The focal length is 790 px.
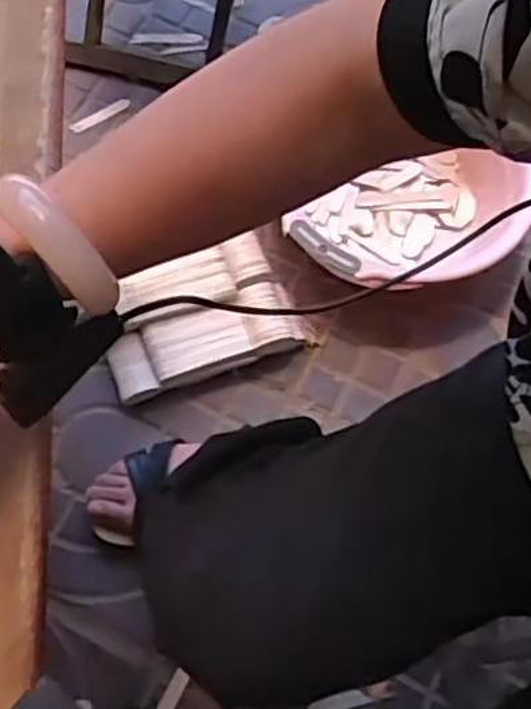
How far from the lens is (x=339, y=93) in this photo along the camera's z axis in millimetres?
338

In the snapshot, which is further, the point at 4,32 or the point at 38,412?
the point at 4,32

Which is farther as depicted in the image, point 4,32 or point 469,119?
point 4,32

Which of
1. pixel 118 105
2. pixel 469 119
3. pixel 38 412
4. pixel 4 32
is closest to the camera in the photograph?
pixel 469 119

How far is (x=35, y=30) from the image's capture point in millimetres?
511

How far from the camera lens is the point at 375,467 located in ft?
1.448

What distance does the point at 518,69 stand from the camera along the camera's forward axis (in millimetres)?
280

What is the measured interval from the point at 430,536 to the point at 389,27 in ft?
0.793

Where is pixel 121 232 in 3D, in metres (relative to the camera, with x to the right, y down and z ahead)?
(-0.065, -0.055, 0.346)

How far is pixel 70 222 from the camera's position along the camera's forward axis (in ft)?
1.109

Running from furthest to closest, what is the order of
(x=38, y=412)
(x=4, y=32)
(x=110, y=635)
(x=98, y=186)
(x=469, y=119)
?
(x=110, y=635)
(x=4, y=32)
(x=38, y=412)
(x=98, y=186)
(x=469, y=119)

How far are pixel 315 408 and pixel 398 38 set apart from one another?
62.5 centimetres

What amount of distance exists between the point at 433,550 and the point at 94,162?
0.247m

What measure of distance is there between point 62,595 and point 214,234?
57.2 cm

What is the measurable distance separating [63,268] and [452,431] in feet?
0.780

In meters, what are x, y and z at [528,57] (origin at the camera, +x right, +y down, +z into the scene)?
(0.090, -0.102, 0.273)

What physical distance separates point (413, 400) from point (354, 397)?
45.3 centimetres

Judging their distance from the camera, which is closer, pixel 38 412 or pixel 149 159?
pixel 149 159

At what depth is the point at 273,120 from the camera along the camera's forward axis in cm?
34.4

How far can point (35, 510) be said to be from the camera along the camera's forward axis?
41.3cm

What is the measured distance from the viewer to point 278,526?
0.405m

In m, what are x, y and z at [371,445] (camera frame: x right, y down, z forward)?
(0.058, 0.050, 0.455)

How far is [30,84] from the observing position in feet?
1.640
